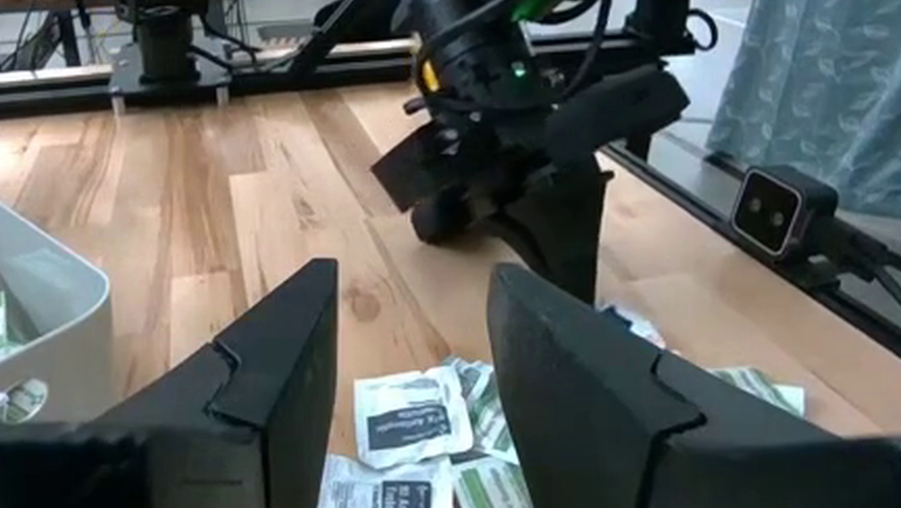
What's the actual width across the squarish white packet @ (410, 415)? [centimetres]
That'd be about 4.8 cm.
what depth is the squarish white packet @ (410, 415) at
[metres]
Somewhere near 0.295 m.
